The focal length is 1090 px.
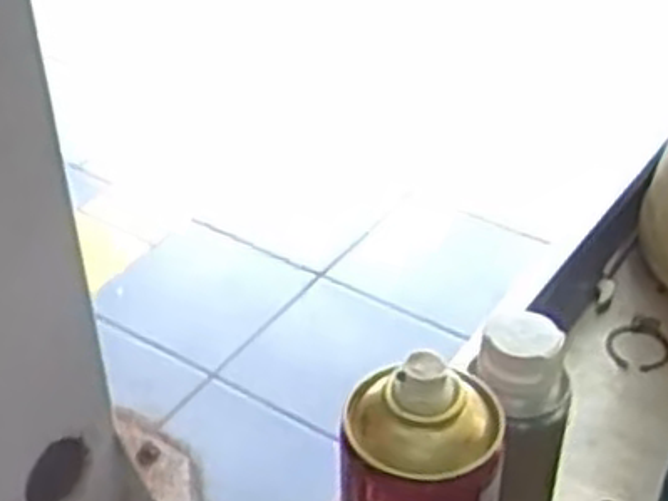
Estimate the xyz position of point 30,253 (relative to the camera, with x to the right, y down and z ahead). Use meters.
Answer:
(-0.331, 0.004, 1.176)

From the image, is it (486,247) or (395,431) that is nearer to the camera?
(395,431)

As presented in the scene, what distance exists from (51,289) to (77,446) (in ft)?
0.726

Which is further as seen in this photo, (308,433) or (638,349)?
(308,433)

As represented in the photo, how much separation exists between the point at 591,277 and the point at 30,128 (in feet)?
2.053

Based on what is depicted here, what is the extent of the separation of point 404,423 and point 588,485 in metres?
0.223

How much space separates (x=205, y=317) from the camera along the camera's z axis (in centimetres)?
173.9

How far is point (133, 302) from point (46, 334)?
1.779ft

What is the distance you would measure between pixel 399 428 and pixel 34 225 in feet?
2.738

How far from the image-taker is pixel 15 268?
1.157 metres

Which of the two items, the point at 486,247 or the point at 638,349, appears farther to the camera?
the point at 486,247

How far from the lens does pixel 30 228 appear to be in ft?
3.810

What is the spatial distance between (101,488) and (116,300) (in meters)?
0.470

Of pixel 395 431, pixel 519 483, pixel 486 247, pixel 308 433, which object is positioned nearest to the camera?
pixel 395 431

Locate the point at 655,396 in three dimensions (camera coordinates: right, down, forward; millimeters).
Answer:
(188, 86, 651)

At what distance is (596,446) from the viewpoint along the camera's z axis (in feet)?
2.028

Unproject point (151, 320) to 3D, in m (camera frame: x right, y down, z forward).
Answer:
(-0.296, 0.114, 1.747)

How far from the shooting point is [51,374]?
49.75 inches

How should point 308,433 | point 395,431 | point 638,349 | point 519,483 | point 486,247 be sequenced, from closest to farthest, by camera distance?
1. point 395,431
2. point 519,483
3. point 638,349
4. point 308,433
5. point 486,247

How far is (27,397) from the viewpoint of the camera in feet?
4.049

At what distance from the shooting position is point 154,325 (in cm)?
174.7

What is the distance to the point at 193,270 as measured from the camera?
182.0cm

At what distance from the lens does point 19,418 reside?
1.225 m
